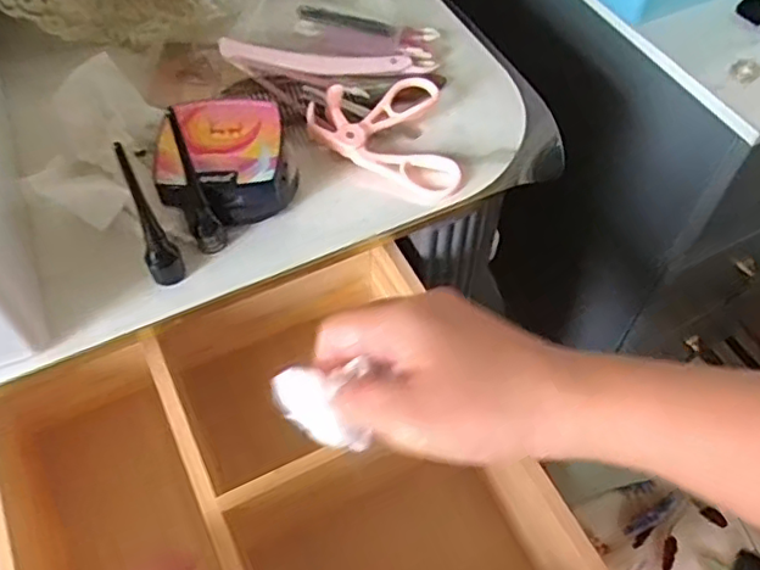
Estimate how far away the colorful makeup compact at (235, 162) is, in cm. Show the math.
Edge pixels: (153, 174), (298, 175)
Real size across the view ≈ 8.1 cm
Size in pixels = sqrt((298 - 153)^2 + (175 - 174)^2) = 145 px
Focal length ≈ 690 px
Depth = focal length * real size / size in pixels = 690 * 8.1 / 145 = 38.5 cm
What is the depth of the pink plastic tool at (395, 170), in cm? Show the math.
Edge pixels: (309, 104), (459, 187)
Real size across the view ≈ 10.2 cm
Size in pixels = sqrt((459 - 309)^2 + (187 - 104)^2) = 171 px
Depth = focal length * real size / size in pixels = 690 * 10.2 / 171 = 41.2 cm
